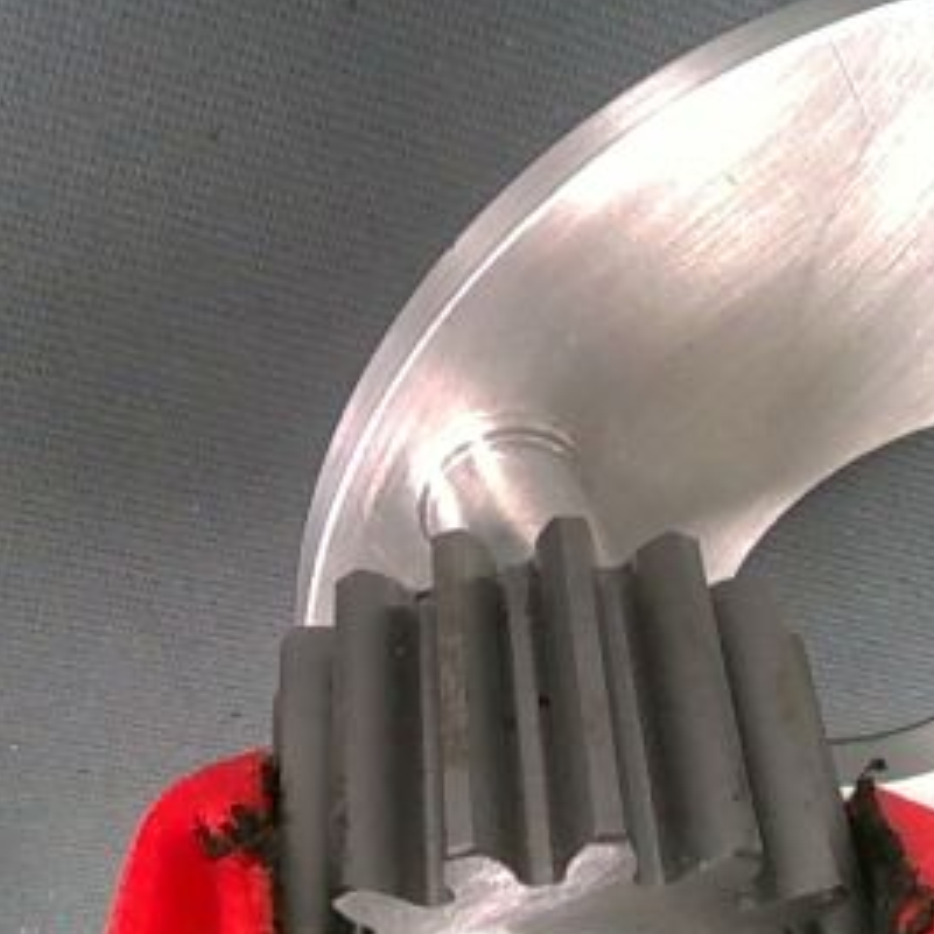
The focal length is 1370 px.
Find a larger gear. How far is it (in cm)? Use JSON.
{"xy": [568, 841], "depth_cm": 8.1}
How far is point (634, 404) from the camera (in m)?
0.131
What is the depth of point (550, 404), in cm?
12.9
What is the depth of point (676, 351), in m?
0.128
